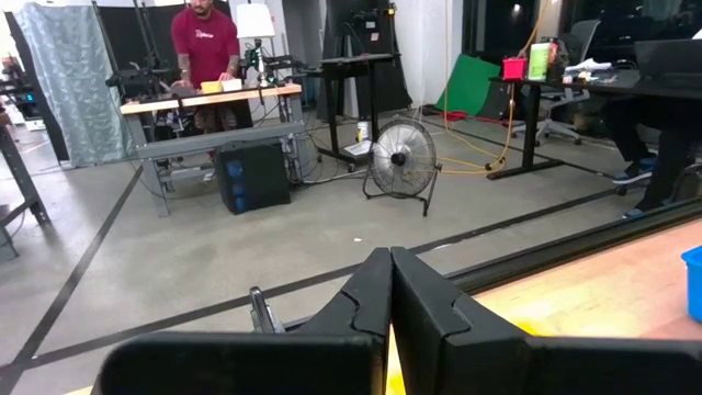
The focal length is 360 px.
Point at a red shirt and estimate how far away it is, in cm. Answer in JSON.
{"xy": [205, 40], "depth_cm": 249.5}
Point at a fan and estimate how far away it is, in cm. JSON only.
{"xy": [403, 165], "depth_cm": 232.2}
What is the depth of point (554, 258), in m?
0.382
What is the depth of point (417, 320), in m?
0.073
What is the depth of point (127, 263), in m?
2.056
